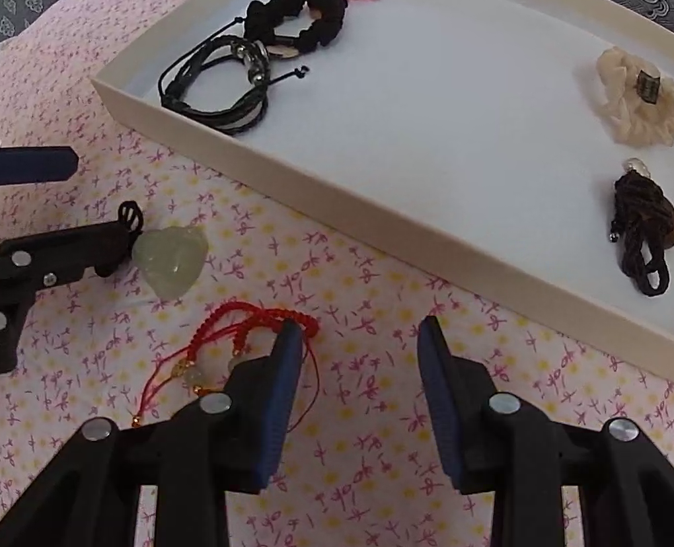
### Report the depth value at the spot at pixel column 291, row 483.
The camera sees the spot at pixel column 291, row 483 at a depth of 12.8 centimetres.

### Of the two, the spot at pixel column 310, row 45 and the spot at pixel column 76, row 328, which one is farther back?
Given the spot at pixel column 310, row 45 and the spot at pixel column 76, row 328, the farther one from the lens is the spot at pixel column 310, row 45.

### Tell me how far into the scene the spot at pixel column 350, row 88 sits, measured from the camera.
The z-distance from the camera to the spot at pixel column 350, row 88 is 19.8 centimetres.

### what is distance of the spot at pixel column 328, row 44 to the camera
In this image, the depth of the spot at pixel column 328, row 44 is roughly 20.6 centimetres.

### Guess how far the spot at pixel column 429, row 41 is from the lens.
The spot at pixel column 429, row 41 appears at a camera distance of 21.2 centimetres.

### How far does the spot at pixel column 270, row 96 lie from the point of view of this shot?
The z-distance from the camera to the spot at pixel column 270, row 96 is 19.8 centimetres.

